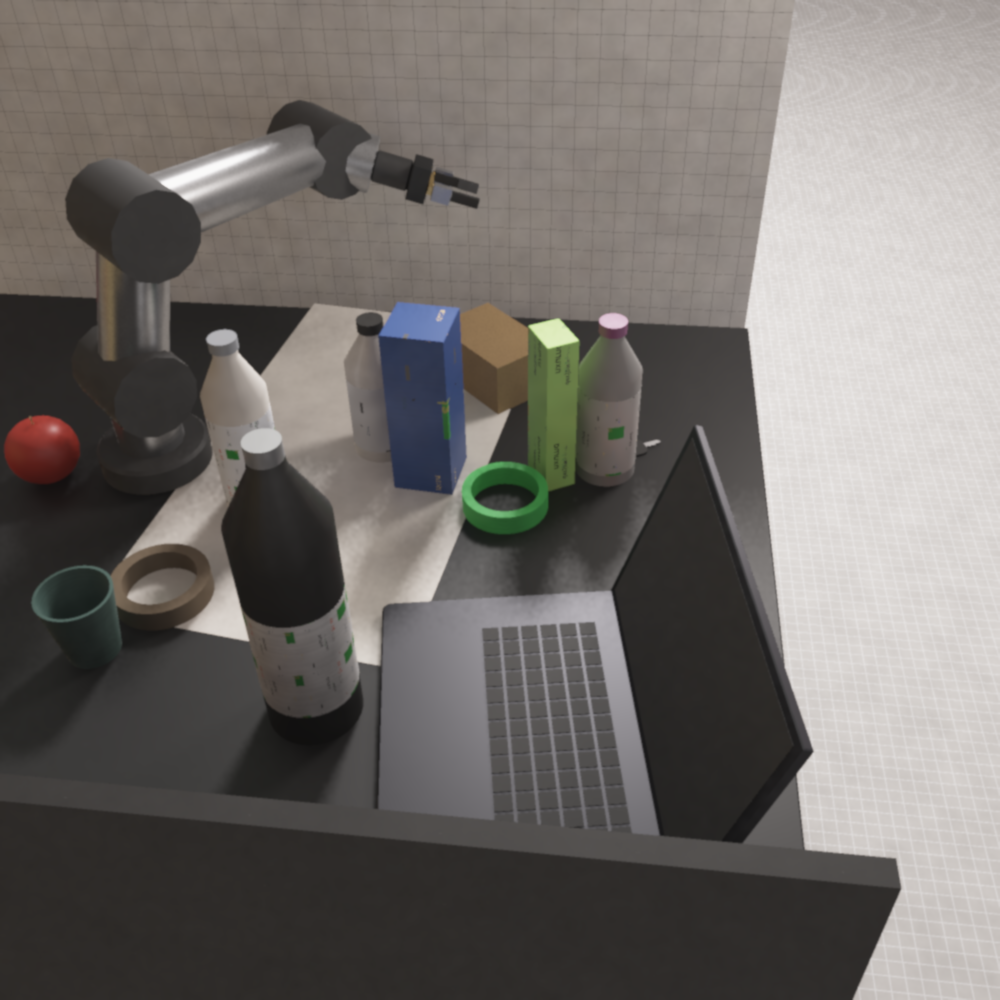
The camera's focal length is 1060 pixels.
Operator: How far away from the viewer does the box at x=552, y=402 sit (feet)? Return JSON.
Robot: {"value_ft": 3.7}
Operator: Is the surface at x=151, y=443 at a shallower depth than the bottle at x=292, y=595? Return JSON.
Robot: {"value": false}
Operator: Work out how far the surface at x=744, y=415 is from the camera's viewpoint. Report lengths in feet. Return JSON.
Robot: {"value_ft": 4.3}
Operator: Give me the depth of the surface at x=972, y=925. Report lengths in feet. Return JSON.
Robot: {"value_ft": 5.0}
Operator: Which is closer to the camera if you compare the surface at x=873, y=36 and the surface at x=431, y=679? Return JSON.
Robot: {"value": "surface at x=431, y=679"}
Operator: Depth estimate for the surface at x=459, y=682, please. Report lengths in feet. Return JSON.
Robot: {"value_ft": 3.3}
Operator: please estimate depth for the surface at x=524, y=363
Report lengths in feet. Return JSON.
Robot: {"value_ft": 4.3}
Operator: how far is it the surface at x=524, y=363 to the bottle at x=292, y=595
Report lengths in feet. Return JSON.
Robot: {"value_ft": 1.9}
